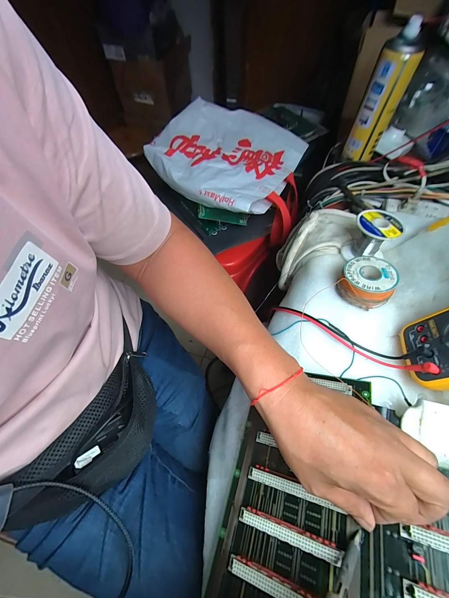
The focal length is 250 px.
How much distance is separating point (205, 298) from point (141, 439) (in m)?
0.197

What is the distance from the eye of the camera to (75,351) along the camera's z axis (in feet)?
0.852

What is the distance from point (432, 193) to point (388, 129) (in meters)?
0.219

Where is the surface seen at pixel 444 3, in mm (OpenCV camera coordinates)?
(501, -675, 575)

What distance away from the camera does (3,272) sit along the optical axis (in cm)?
15.7

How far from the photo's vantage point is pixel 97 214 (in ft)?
0.684

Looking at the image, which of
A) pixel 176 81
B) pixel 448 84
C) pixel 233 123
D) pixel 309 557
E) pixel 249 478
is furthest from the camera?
pixel 176 81

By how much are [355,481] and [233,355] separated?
0.125 metres

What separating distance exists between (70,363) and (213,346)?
0.476 ft

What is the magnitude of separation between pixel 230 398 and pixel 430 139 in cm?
66.2

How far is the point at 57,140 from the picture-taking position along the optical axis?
0.165m

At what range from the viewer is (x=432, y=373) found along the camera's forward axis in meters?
0.271

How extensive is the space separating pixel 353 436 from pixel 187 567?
0.842 feet

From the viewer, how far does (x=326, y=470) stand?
18.4cm

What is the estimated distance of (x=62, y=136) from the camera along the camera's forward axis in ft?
0.542

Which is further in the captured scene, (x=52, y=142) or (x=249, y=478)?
(x=249, y=478)

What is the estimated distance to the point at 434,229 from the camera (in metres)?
0.376

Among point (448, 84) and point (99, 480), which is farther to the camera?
point (448, 84)

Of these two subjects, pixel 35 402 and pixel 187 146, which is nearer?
pixel 35 402

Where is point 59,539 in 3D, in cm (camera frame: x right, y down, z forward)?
(-19.9, 29.1, 30.5)

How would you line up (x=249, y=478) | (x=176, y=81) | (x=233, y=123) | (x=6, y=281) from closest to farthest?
(x=6, y=281)
(x=249, y=478)
(x=233, y=123)
(x=176, y=81)

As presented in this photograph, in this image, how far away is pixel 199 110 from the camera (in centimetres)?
64.1

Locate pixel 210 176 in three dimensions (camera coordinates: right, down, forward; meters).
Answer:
(-0.031, -0.276, 0.569)
